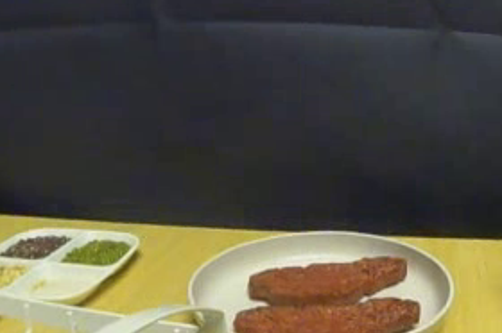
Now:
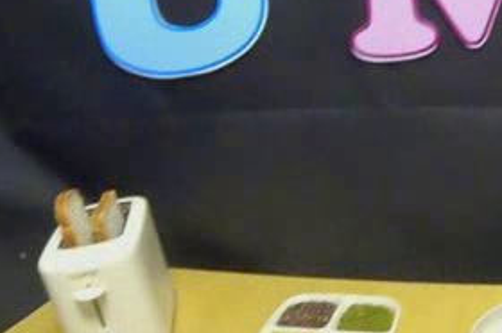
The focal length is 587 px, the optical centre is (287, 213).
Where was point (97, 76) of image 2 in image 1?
out of view
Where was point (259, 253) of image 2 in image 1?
[24, 191]
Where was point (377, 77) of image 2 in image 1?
out of view
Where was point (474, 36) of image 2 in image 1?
out of view
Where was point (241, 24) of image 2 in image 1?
out of view
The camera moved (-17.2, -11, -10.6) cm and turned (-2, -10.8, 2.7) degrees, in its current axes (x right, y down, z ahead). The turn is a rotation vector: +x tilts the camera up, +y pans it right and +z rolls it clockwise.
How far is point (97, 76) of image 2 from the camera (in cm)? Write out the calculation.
Same point in image 1: out of view, so can't triangulate
Estimated depth ≈ 83.8 cm
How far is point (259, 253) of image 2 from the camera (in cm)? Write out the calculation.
Same point in image 1: (24, 191)
Lens distortion: too large to triangulate
Estimated depth ≈ 87.9 cm
